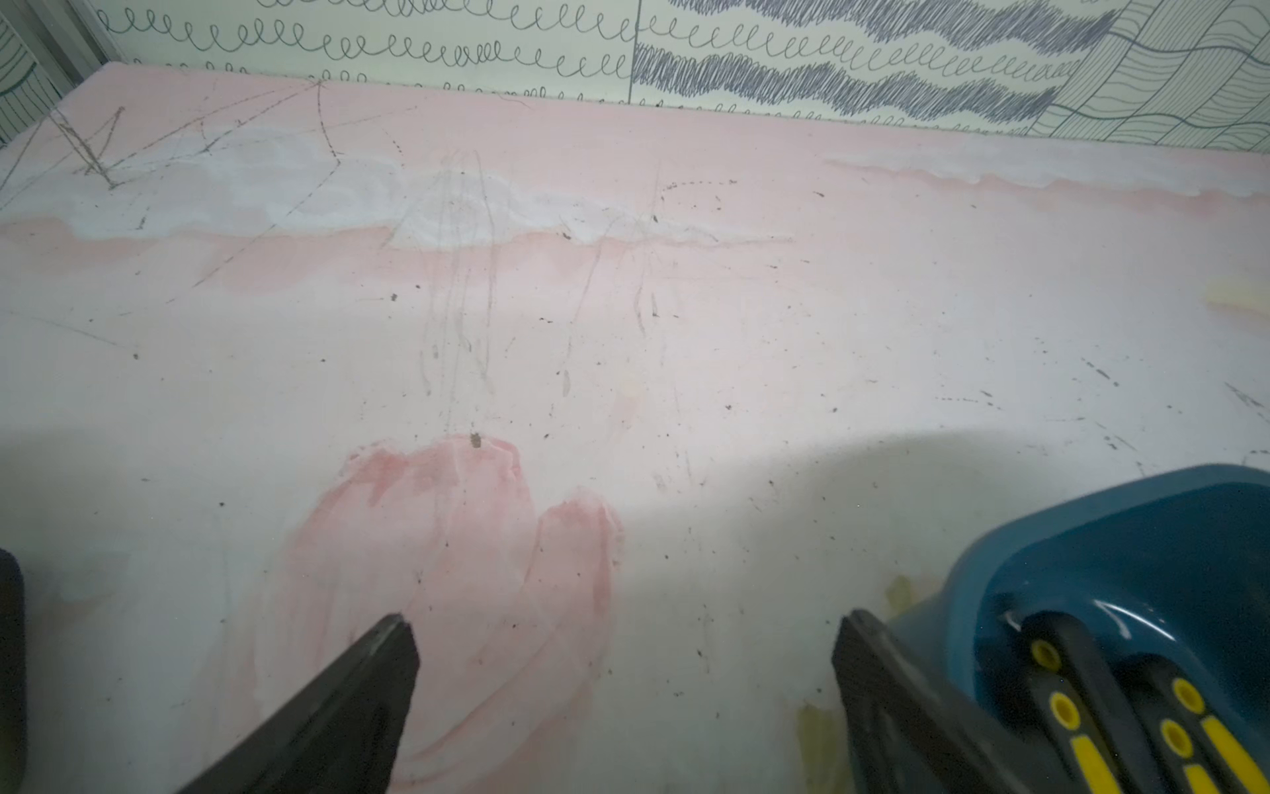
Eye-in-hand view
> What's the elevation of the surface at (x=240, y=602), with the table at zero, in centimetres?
0
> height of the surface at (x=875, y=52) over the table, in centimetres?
4
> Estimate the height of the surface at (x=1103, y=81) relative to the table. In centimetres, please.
3
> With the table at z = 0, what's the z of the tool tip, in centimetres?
5
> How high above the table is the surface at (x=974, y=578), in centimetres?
6
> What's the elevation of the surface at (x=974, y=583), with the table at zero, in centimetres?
6
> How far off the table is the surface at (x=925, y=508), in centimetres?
0
